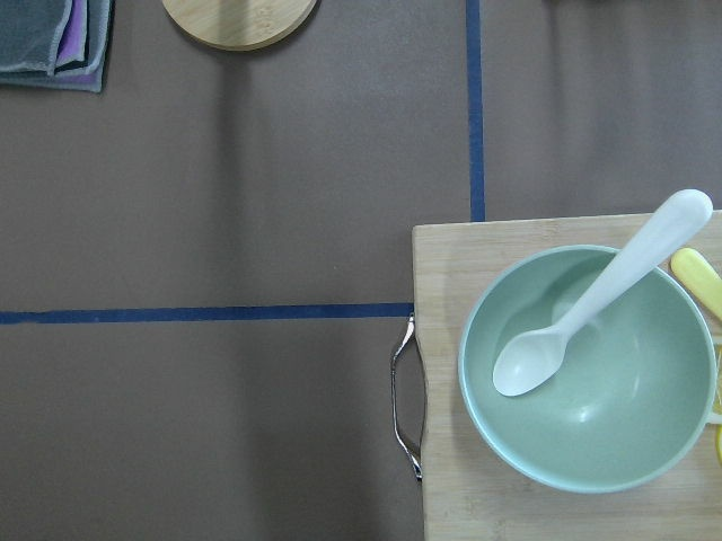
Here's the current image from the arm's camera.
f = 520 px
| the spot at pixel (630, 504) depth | 35.3 centimeters |
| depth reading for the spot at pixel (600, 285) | 28.9 centimeters |
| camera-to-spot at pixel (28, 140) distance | 40.7 centimeters |
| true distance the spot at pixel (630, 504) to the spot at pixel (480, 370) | 14.7 centimeters |
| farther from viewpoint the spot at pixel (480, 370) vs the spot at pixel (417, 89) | The spot at pixel (417, 89) |
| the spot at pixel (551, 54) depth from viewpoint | 38.1 centimeters |
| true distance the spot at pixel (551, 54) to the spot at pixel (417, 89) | 10.0 centimeters |
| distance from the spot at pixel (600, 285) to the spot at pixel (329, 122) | 22.1 centimeters |
